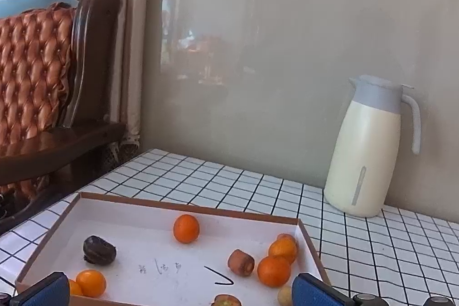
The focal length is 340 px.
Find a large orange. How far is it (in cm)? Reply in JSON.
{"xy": [273, 270], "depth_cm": 39.3}
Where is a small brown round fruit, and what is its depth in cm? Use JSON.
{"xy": [226, 303], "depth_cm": 34.0}
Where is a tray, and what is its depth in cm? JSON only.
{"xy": [163, 284], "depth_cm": 39.3}
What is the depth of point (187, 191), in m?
0.645
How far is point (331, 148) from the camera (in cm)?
71.7
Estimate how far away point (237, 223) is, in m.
0.486
